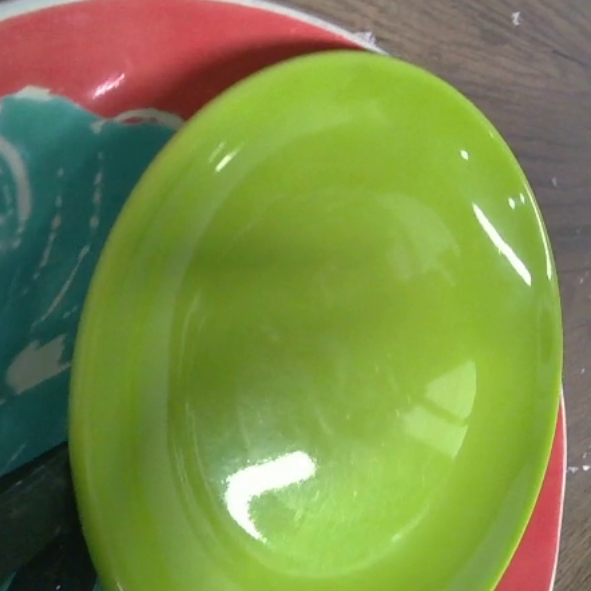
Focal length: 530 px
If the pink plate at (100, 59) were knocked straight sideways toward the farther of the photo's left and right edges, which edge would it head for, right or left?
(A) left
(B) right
(B)

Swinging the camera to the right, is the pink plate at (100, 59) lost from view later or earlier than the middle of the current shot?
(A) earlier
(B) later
(A)

